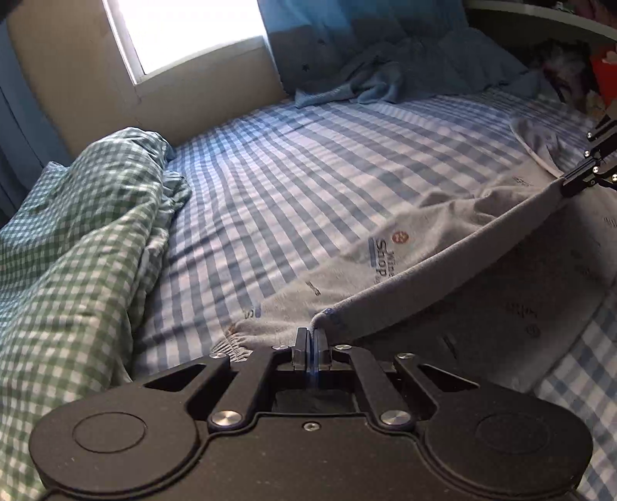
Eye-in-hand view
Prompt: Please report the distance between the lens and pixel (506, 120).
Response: About 20.6 in

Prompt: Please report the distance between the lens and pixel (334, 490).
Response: About 1.6 in

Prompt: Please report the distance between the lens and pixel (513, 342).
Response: About 8.2 in

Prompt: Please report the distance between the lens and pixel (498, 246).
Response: About 7.2 in

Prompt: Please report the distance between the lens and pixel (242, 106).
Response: About 36.2 in

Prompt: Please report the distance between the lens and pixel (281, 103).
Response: About 36.2 in

